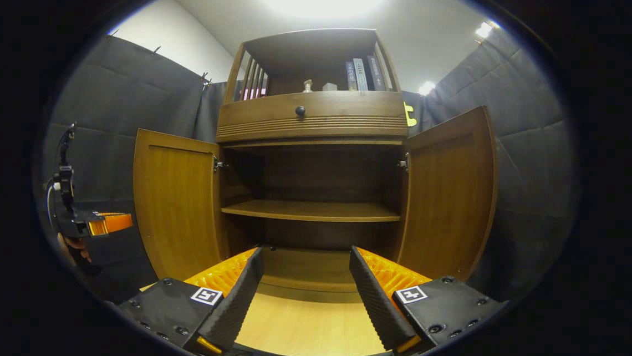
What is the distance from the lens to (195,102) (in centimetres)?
106.4

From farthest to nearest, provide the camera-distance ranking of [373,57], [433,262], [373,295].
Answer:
[373,57]
[433,262]
[373,295]

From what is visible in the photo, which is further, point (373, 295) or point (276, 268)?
point (276, 268)

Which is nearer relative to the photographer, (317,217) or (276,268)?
(317,217)

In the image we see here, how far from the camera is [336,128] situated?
43.5cm

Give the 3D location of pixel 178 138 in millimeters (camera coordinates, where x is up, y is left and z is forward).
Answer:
(112, 342, 336)

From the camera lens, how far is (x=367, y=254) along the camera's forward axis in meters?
0.13

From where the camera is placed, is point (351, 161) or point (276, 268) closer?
point (276, 268)

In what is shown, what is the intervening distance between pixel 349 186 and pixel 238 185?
501 millimetres

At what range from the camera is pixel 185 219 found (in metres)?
0.37

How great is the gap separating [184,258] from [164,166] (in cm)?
28.7

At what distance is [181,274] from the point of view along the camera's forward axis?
31.4cm

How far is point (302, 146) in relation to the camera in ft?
1.67

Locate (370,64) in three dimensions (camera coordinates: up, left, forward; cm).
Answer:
(52.4, -22.9, 56.3)

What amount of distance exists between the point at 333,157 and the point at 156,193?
0.74m

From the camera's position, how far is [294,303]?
19.10 inches

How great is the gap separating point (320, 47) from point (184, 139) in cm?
71.3

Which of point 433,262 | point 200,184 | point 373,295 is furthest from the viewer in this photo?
point 200,184

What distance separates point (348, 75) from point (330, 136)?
0.39 m

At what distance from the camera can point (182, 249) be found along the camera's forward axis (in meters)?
0.34

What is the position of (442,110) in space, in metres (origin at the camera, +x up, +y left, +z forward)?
(0.561, -0.957, 0.994)

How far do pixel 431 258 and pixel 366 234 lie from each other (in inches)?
23.45

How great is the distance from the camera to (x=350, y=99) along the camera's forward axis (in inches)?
17.30
